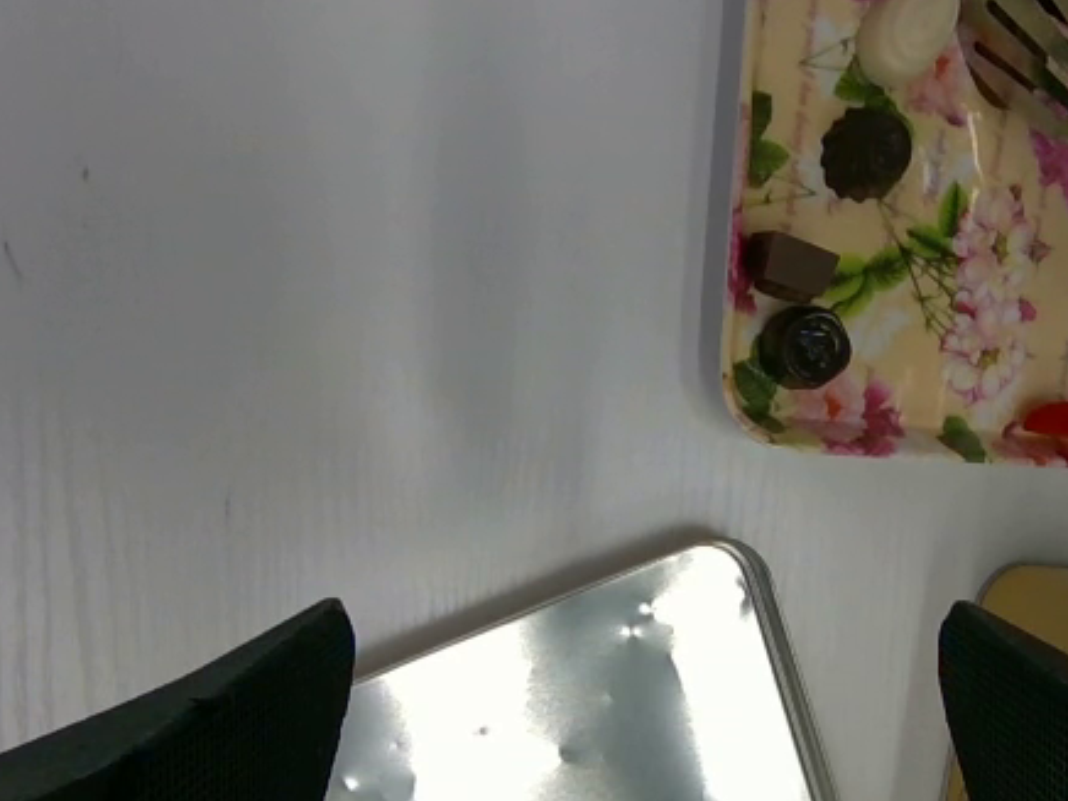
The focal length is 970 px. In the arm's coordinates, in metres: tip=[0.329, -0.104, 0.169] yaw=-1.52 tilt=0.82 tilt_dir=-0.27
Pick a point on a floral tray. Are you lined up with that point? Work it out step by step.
Floral tray: at (1015, 280)
Going straight down, the gripper lands at: (488, 521)
Error right in the image: about 0.186 m
Error up in the image: about 0.079 m
Image right, in the arm's axes = (cos(yaw), sin(yaw)) = (cos(-1.52), sin(-1.52)) = (0.051, -0.999)
Image up, in the arm's axes = (-sin(yaw), cos(yaw)) = (0.999, 0.051)
Move = error right * image right + error up * image up = 0.186 * (0.051, -0.999) + 0.079 * (0.999, 0.051) = (0.088, -0.182) m
New position = tip + move = (0.329, -0.104) + (0.088, -0.182) = (0.417, -0.286) m
Distance to move = sqrt(0.088^2 + (-0.182)^2) = 0.202 m
Lined up (within 0.02 m)? 0.202 >= 0.02, so no
